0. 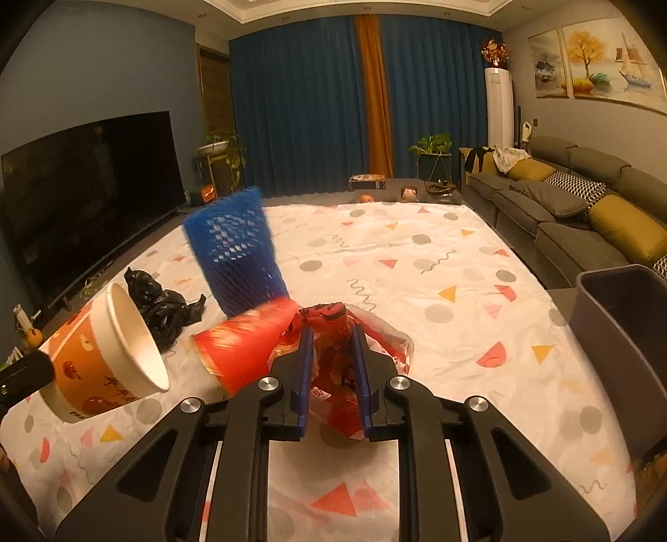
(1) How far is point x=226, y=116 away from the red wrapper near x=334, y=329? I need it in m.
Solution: approx. 3.5 m
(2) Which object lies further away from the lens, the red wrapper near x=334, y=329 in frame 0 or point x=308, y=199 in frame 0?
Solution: point x=308, y=199 in frame 0
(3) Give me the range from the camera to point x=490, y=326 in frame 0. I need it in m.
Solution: approx. 0.2 m
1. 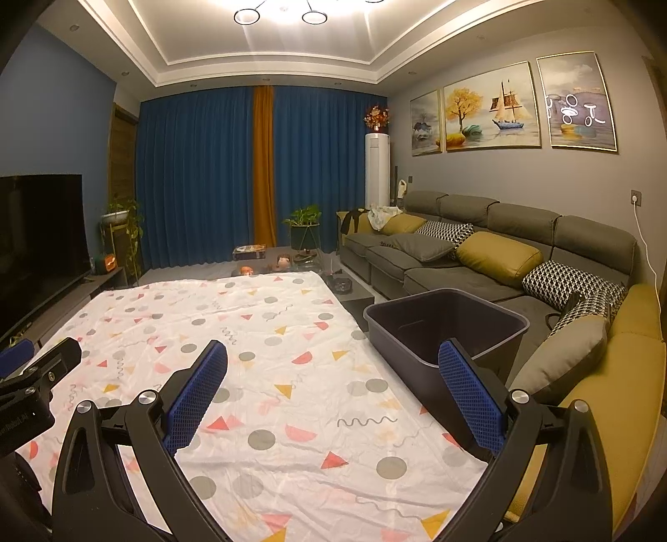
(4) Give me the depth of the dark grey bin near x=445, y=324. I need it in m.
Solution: approx. 0.5 m
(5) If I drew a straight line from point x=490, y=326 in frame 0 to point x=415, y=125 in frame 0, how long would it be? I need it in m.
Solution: approx. 3.2 m
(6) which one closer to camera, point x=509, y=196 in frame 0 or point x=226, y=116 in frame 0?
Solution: point x=509, y=196 in frame 0
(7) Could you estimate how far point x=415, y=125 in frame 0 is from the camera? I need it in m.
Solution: approx. 2.7 m
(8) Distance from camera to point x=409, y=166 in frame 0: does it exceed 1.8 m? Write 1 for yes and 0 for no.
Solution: 1
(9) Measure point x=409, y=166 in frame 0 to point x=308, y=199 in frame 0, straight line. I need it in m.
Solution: approx. 1.4 m
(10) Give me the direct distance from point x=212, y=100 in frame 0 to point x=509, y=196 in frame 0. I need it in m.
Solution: approx. 3.2 m
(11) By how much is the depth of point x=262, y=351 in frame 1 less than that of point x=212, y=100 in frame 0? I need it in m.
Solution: 1.9 m
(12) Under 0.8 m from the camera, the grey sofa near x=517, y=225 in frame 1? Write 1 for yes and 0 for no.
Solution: 0
